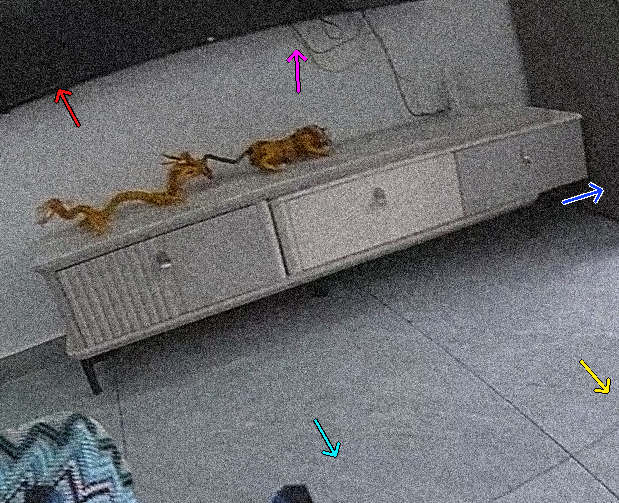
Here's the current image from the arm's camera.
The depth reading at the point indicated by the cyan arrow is 1.09 m.
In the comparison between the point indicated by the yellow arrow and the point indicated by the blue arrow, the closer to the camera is the point indicated by the yellow arrow.
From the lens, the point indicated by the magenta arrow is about 1.78 m away.
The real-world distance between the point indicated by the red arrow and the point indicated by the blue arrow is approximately 1.81 m.
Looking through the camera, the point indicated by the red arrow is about 1.51 m away.
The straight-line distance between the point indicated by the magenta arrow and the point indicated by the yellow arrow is 1.31 m.
